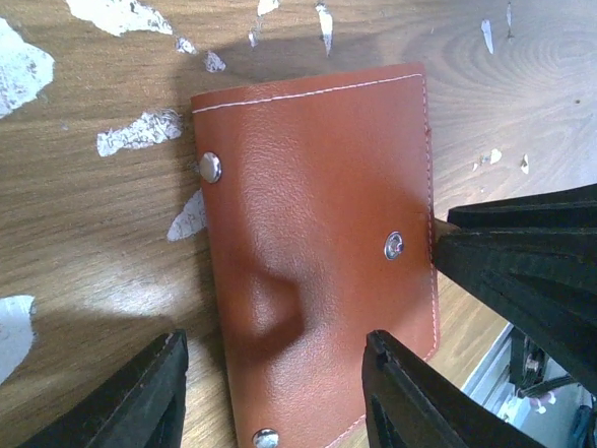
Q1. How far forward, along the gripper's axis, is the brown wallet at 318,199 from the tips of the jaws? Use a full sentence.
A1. Counting only the direction the gripper points, the brown wallet at 318,199 is ahead of the jaw tips by 21 mm.

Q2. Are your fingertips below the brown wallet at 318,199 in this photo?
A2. Yes.

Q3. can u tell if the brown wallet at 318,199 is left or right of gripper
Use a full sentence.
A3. Horizontally, the brown wallet at 318,199 is offset from the gripper to the right.

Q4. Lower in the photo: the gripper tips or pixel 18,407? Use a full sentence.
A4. In the photo, pixel 18,407 appears lower than the gripper tips.

